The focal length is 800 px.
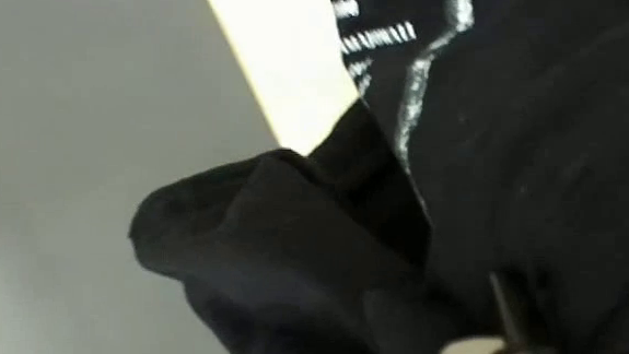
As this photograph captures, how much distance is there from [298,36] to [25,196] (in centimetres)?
150.4

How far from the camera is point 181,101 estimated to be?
5.175 feet

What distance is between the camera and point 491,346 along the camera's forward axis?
0.461 ft

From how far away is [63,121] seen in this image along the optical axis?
1706mm

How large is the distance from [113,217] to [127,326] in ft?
0.91

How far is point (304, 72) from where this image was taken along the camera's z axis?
47.1cm

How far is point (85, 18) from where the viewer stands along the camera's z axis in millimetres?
1593

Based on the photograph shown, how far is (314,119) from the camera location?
480 millimetres

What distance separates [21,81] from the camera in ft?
5.61

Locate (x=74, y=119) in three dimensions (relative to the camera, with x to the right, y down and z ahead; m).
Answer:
(-0.476, -0.112, 1.696)

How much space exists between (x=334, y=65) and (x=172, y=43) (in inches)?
44.14

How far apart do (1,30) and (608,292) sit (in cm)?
170.7

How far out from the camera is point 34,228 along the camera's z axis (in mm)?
1857

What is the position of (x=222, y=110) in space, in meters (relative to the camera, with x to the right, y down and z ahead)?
(-0.169, -0.122, 1.548)

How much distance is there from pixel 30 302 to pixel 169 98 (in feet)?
2.29

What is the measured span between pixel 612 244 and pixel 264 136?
1403 mm

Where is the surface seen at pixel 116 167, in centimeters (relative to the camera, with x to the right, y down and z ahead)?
(-39.9, -1.6, 170.2)

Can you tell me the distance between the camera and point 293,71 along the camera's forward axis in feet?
1.55
